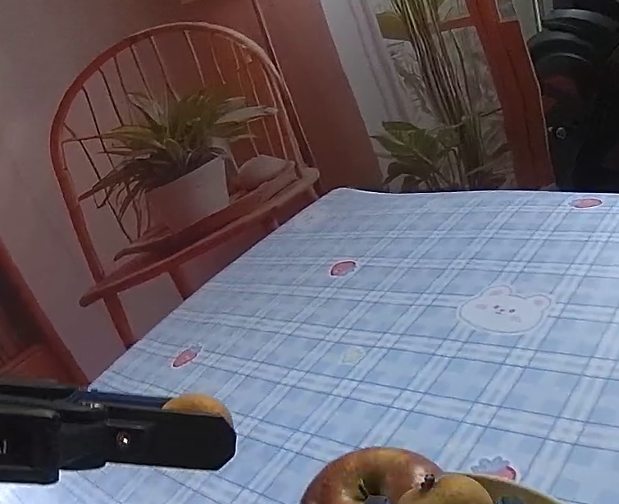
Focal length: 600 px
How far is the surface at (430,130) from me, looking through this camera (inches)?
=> about 43.8 in
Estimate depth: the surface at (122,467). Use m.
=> about 0.404 m
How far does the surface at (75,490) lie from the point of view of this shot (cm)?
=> about 40.3 cm
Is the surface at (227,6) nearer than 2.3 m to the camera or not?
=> yep
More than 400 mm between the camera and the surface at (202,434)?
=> nope
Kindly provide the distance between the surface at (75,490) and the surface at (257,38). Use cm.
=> about 77.1 cm
